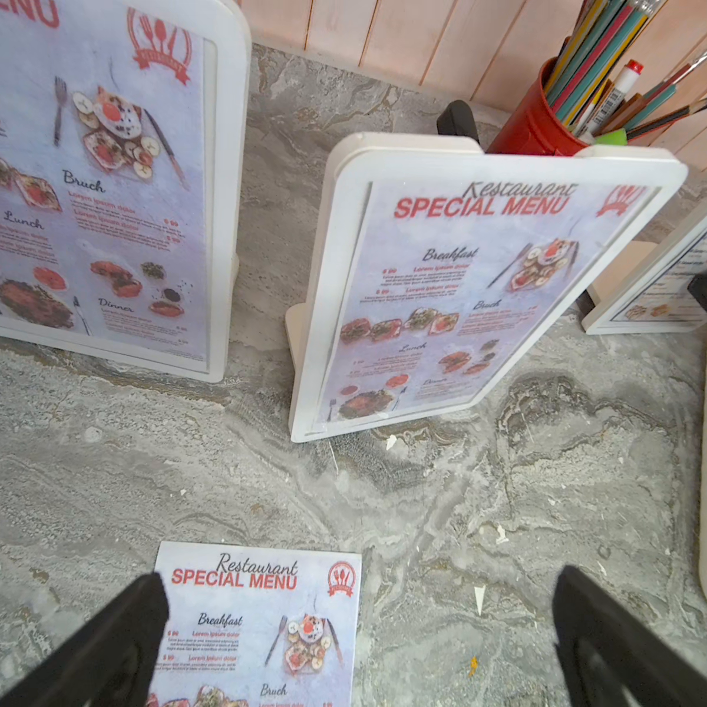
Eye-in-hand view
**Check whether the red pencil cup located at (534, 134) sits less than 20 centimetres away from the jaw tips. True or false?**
False.

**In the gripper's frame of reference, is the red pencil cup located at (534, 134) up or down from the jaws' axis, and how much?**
Up 9.7 centimetres.

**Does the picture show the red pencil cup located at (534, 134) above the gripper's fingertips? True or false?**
True.

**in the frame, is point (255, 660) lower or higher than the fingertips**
Lower.

